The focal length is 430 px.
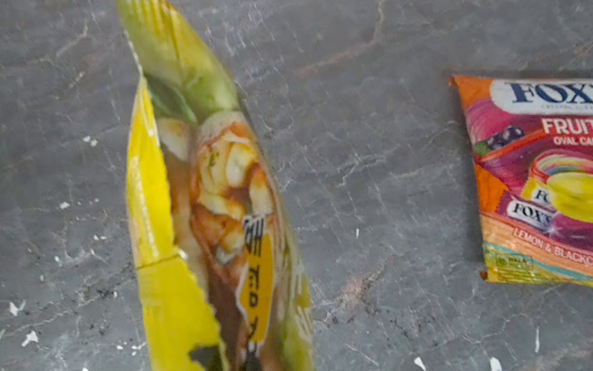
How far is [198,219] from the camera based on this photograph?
85 mm

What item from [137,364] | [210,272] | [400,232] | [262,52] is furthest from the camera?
[262,52]

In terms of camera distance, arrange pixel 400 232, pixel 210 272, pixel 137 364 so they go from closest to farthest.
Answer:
pixel 210 272 → pixel 137 364 → pixel 400 232

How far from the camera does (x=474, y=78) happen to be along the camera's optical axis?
34.6cm

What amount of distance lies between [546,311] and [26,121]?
16.37 inches

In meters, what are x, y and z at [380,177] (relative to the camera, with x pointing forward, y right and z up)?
(0.342, 0.061, 0.008)

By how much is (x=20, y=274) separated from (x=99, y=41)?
0.642 ft

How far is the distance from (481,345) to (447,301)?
31mm

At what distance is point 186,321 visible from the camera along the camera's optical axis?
8.3cm

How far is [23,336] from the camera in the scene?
295 millimetres

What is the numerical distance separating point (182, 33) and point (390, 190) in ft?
0.863

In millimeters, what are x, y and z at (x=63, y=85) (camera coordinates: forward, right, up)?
(347, -207, 82)

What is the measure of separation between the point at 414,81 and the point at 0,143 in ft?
1.154

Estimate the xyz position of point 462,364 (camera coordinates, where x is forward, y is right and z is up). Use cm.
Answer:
(31.3, 10.4, -10.6)

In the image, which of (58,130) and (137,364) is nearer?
(137,364)

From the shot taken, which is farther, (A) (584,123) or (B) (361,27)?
(B) (361,27)

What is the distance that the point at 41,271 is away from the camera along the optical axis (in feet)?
1.006

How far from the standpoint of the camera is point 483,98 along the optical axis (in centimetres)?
33.5

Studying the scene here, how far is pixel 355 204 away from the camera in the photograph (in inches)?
13.18

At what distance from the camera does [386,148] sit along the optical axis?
349 mm

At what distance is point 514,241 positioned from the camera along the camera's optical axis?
30.6 centimetres

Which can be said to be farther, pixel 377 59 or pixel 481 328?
pixel 377 59

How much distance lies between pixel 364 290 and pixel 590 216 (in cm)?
15.2
